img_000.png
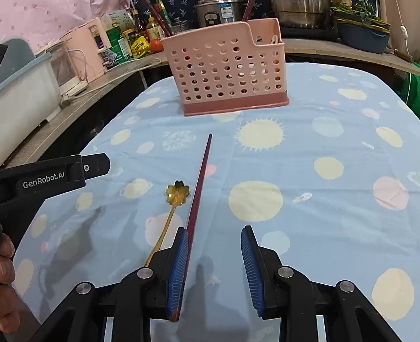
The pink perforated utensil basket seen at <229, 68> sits 0.289 metres from the camera.
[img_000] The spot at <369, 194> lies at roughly 0.164 metres from the camera.
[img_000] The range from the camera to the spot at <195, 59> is 0.286 metres.
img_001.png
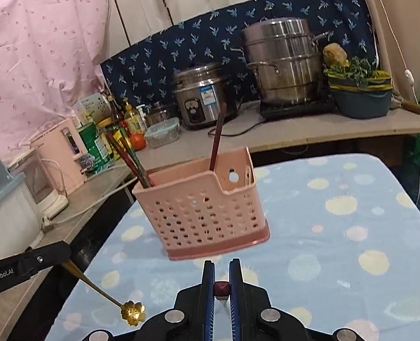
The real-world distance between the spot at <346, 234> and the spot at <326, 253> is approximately 0.052 metres.
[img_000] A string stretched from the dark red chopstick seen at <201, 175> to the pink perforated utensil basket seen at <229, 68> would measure 0.174 metres.
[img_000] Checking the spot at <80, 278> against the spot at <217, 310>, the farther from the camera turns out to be the spot at <80, 278>.
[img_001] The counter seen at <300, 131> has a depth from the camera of 0.709 metres.
